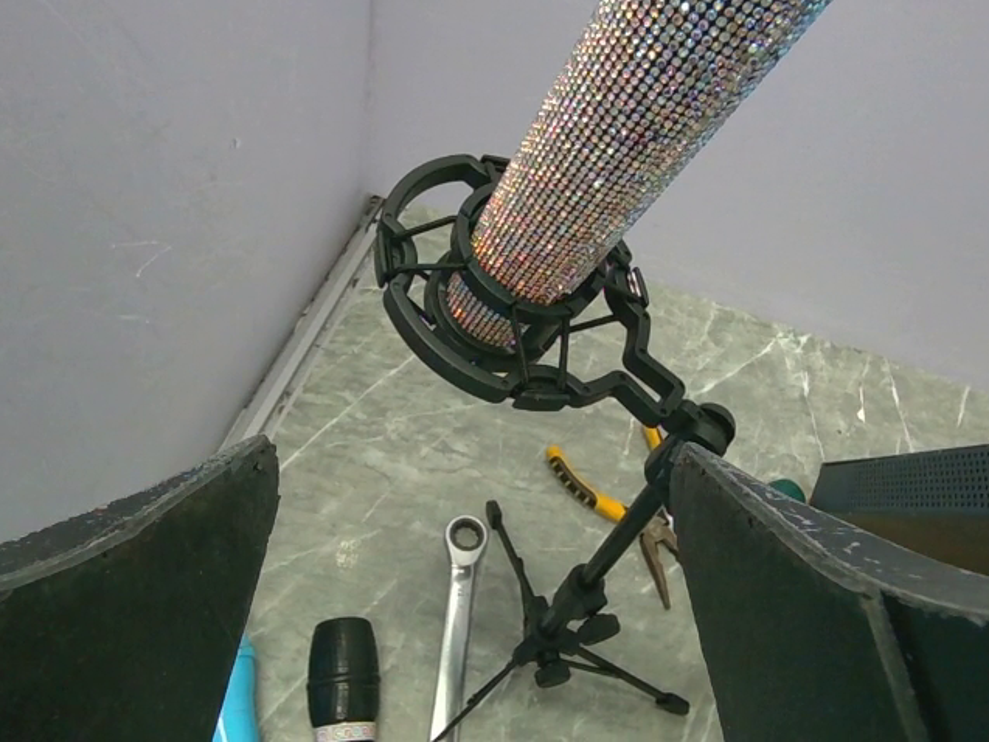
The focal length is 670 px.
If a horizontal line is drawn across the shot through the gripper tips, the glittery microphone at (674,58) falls above it.
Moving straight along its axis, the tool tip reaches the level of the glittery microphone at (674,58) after 5.4 centimetres.
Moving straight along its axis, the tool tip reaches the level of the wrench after 14.7 centimetres.
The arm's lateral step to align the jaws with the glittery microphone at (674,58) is 4.0 centimetres to the right.
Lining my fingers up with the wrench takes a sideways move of 2.4 centimetres to the left.
